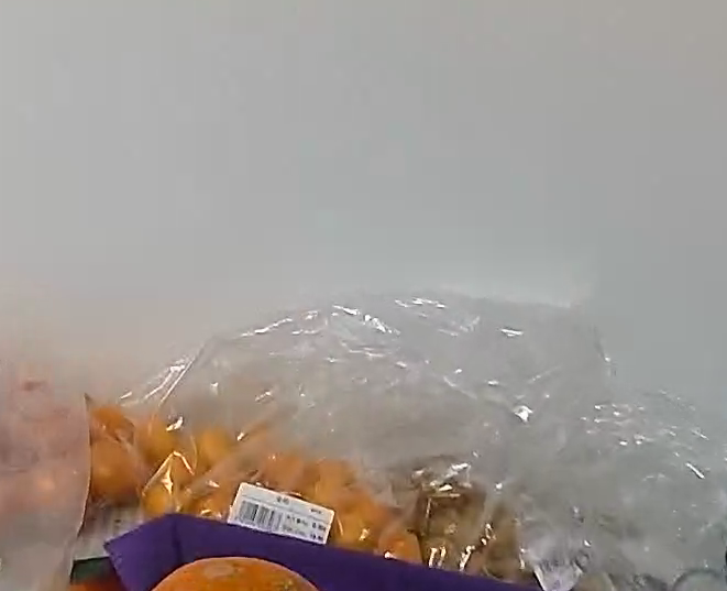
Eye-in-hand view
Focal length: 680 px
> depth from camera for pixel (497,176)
roughly 0.435 m
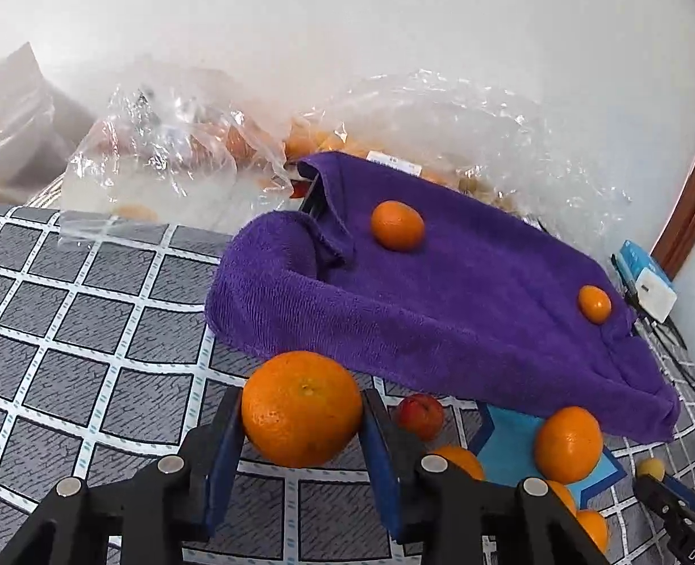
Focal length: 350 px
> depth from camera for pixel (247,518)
roughly 0.101 m
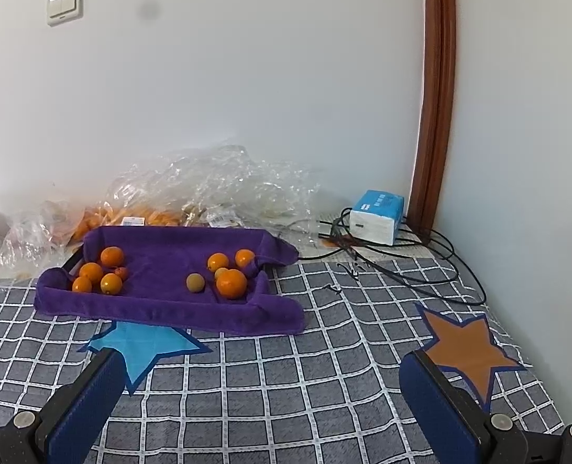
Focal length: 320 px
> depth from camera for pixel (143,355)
roughly 0.340 m
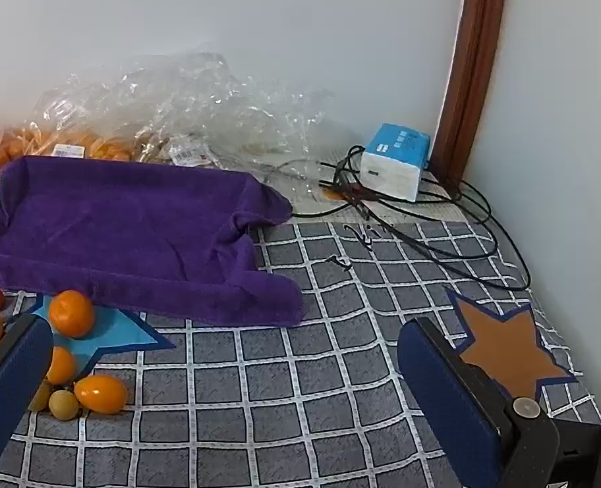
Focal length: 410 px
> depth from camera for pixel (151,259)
roughly 0.403 m
